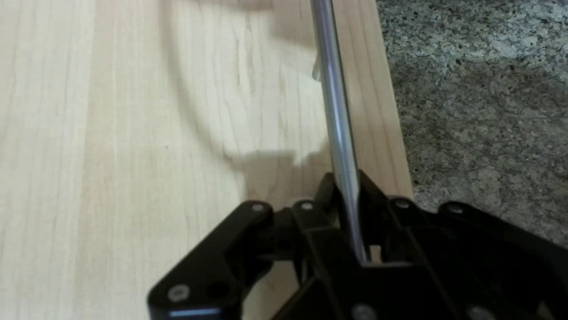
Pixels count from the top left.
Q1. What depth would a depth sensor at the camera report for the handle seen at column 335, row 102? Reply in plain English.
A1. The z-distance from the camera to the handle seen at column 335, row 102 is 0.157 m.

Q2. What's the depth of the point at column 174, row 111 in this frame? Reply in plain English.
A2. Relative to the camera, the point at column 174, row 111 sits at a depth of 0.190 m.

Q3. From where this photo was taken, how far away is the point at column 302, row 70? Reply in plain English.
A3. Along the camera's viewing axis, the point at column 302, row 70 is 0.208 m out.

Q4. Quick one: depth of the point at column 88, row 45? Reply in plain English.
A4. Seen from the camera, the point at column 88, row 45 lies at a depth of 0.195 m.

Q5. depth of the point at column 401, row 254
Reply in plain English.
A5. Looking through the camera, the point at column 401, row 254 is about 0.107 m away.

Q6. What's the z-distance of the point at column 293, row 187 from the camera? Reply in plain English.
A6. The point at column 293, row 187 appears at a camera distance of 0.185 m.

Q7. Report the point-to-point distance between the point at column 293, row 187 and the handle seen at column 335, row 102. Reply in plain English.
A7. As the crow flies, the point at column 293, row 187 to the handle seen at column 335, row 102 is 0.056 m.

